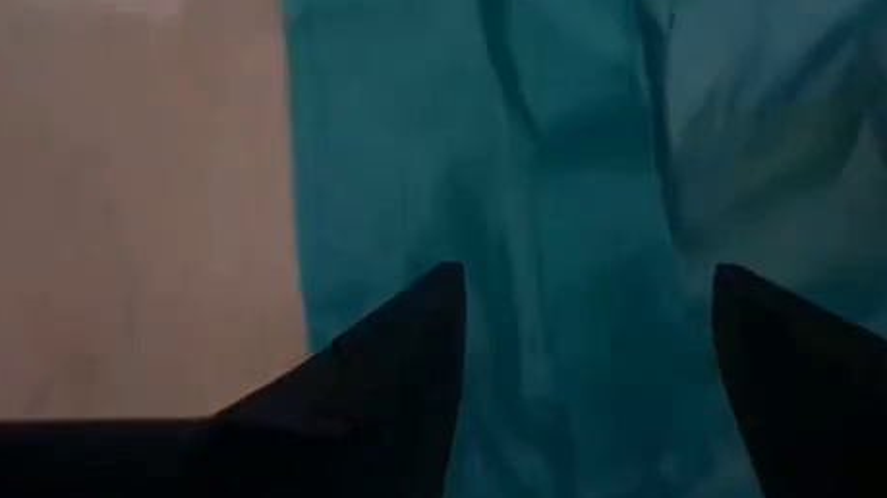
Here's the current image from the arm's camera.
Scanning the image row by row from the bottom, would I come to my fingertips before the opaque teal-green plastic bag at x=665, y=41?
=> Yes.
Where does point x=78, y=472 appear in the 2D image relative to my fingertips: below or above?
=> Point x=78, y=472 appears below the fingertips in the 2D image.
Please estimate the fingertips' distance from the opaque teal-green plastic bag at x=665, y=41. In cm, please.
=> I estimate 11.6cm.
